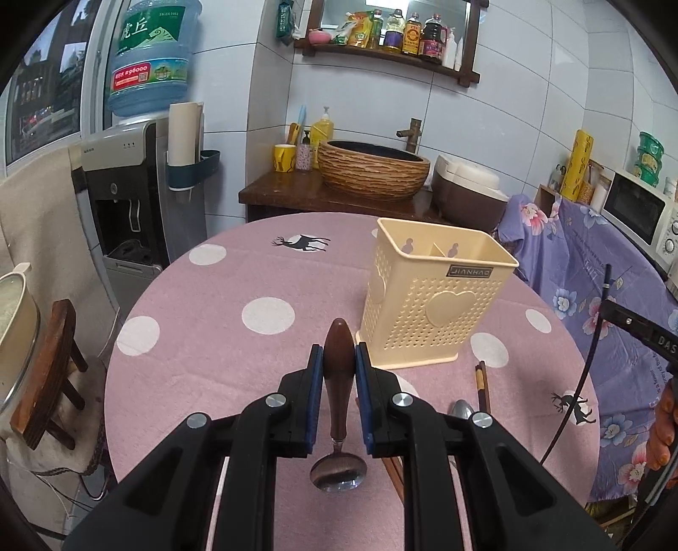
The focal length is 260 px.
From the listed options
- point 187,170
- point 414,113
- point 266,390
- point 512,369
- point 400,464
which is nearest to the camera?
point 400,464

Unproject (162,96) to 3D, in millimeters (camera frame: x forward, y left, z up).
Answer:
(441, 483, 514)

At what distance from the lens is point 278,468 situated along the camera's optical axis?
184 mm

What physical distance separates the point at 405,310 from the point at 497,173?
3.885 feet

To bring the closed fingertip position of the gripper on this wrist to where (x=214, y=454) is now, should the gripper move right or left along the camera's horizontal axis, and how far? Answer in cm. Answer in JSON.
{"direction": "left", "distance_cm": 3.8}

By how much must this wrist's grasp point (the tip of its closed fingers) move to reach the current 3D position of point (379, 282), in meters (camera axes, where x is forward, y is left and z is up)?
(0.113, -0.038, 0.037)

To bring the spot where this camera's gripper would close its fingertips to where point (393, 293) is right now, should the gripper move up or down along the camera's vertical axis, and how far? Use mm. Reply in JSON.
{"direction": "up", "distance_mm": 27}

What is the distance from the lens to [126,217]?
0.57 meters

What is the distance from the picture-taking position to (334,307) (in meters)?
0.36

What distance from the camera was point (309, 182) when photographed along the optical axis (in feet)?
2.79

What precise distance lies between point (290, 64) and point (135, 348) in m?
1.14

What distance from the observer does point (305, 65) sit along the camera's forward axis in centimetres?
80.5

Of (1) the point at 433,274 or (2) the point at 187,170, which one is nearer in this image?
(1) the point at 433,274

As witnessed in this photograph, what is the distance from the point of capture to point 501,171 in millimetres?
991

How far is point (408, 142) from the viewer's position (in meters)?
0.92

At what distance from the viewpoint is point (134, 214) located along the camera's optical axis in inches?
21.83

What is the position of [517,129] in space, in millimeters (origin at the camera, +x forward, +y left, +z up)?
(844, -842, 736)

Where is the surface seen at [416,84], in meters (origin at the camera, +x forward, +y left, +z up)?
(0.818, -0.326, 0.846)

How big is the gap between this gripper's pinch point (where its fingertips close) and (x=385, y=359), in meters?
0.17

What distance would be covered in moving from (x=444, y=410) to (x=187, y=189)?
721mm

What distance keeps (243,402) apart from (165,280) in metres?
0.25

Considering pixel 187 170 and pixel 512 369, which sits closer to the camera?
pixel 512 369

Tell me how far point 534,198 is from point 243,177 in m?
1.37

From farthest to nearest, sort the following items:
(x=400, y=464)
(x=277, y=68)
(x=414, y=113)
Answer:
(x=414, y=113) > (x=277, y=68) > (x=400, y=464)

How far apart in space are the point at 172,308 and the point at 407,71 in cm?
116.6

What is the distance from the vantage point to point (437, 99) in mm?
847

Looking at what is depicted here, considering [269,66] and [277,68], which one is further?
[277,68]
